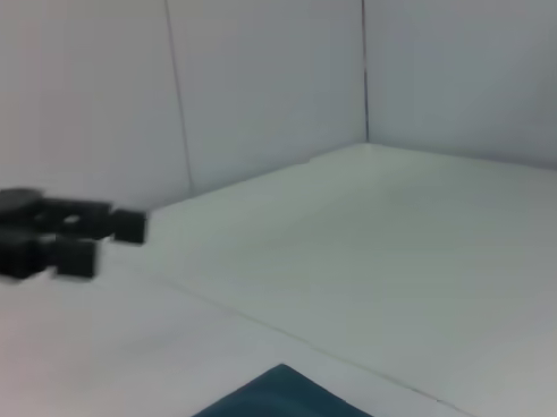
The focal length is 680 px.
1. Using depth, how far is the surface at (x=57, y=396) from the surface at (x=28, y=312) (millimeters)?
181mm
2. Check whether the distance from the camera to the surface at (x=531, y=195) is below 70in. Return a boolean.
True
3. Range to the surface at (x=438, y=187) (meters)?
1.027m
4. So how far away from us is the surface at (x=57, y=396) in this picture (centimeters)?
57.1cm
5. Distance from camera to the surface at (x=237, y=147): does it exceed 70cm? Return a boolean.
True
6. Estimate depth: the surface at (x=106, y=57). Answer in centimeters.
95.3cm
